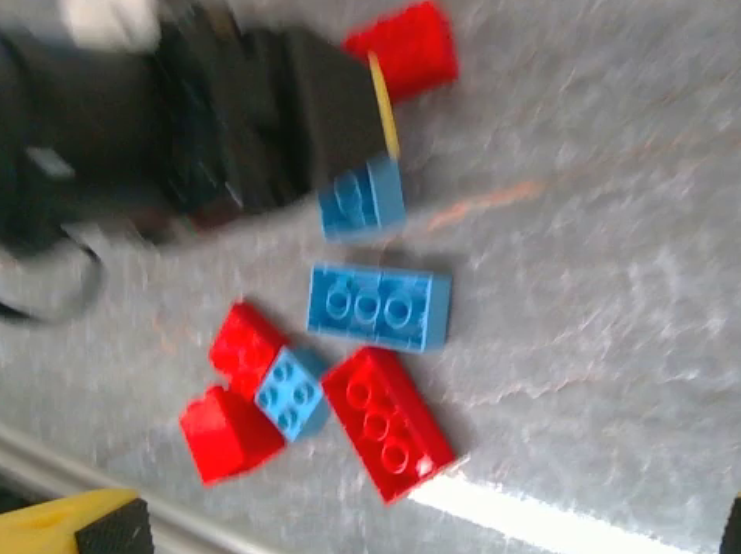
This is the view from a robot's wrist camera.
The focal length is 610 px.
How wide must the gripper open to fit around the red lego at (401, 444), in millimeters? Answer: 37 mm
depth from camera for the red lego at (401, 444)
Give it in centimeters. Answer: 26.0 cm
